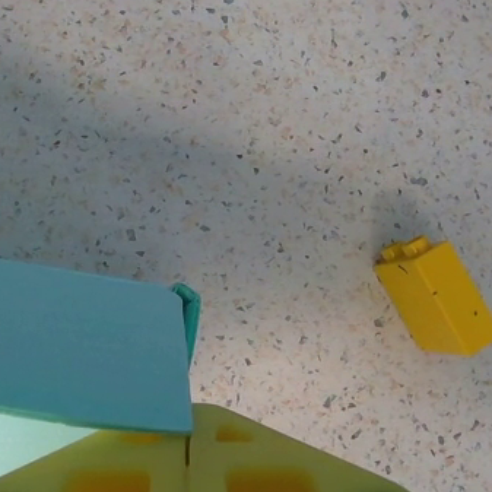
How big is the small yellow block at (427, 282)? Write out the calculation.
Real span ≈ 4.3 cm
Endpoints: (405, 243), (468, 355)
Span in pixels = √((468 − 405)² + (355 − 243)²) = 129 px
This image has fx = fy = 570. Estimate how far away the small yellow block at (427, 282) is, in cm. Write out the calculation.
Depth = focal length × real span ÷ span in pixels = 570 × 4.3 ÷ 129 = 19.0 cm
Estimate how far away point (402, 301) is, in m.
0.218
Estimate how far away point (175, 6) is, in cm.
23.2
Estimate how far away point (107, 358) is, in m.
0.094
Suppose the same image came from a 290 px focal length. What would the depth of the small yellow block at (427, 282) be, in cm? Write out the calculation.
Depth = focal length × real span ÷ span in pixels = 290 × 4.3 ÷ 129 = 9.7 cm
